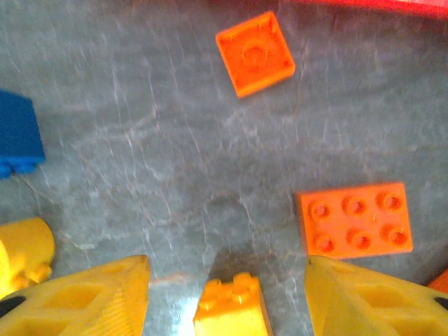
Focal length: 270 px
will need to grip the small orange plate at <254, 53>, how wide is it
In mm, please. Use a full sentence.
The breadth of the small orange plate at <254, 53> is about 31 millimetres.
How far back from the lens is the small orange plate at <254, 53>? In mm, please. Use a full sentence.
From where the picture was taken, the small orange plate at <254, 53> is about 140 millimetres away.
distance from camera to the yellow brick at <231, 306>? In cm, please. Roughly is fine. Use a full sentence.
Relative to the camera, the yellow brick at <231, 306> sits at a depth of 12 centimetres.
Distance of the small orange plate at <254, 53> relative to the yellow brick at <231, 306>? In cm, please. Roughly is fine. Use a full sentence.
The real-world distance between the yellow brick at <231, 306> and the small orange plate at <254, 53> is approximately 12 centimetres.
